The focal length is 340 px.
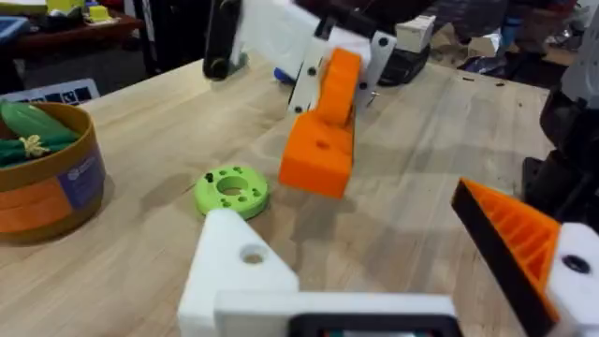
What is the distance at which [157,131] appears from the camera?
0.544m

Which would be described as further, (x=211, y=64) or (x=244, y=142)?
(x=244, y=142)

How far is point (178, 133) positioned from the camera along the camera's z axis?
21.36 inches

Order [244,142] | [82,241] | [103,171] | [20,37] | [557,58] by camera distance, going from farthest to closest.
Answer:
[557,58] > [20,37] > [244,142] > [103,171] > [82,241]

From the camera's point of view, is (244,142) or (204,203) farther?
(244,142)

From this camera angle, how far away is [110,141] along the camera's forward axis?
51.1cm

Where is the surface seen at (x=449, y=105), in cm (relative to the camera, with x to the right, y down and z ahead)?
(31.5, -13.7, 70.1)

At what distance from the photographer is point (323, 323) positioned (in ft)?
0.348

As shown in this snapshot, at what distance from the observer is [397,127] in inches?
23.85

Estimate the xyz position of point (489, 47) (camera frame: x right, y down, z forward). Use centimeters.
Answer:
(75.0, -48.6, 132.8)

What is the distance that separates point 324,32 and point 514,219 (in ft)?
0.672

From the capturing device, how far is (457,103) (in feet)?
2.337

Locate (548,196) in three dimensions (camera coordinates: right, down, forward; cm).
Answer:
(31.1, 3.0, 42.0)

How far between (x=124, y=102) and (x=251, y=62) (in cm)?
32.5

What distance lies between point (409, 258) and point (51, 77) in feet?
10.972

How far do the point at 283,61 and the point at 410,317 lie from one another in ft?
0.936

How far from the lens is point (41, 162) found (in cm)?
30.3

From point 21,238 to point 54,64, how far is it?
11.306 feet

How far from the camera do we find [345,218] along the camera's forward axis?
16.20 inches

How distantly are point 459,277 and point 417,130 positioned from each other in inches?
12.36

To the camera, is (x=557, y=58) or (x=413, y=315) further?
(x=557, y=58)

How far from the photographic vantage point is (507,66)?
139.8 cm

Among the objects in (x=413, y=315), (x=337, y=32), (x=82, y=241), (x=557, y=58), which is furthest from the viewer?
(x=557, y=58)
